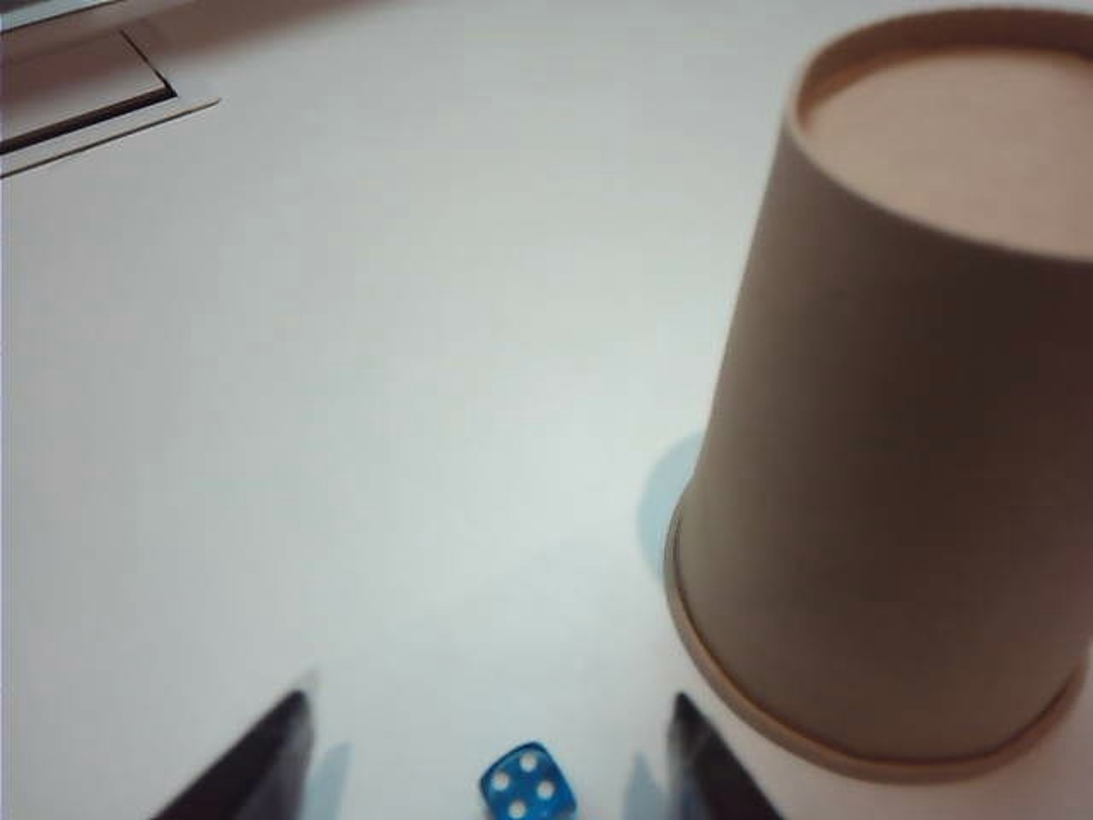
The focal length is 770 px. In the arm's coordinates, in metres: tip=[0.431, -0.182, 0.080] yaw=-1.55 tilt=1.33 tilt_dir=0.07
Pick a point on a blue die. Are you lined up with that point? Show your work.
Blue die: pixel (528, 790)
Where the gripper would land if it went straight down: (523, 805)
Gap right in the image: about 0.001 m
Gap up in the image: about 0.003 m
Image right, in the arm's axes = (cos(yaw), sin(yaw)) = (cos(-1.55), sin(-1.55)) = (0.021, -1.000)
Image up, in the arm's axes = (-sin(yaw), cos(yaw)) = (1.000, 0.021)
Move = gap right * image right + gap up * image up = 0.001 * (0.021, -1.000) + 0.003 * (1.000, 0.021) = (0.003, -0.001) m
Goal = tip + move = (0.431, -0.182) + (0.003, -0.001) = (0.434, -0.183) m
Distance to move = sqrt(0.003^2 + (-0.001)^2) = 0.003 m
Lined up (within 0.02 m)? 0.003 < 0.02, so yes
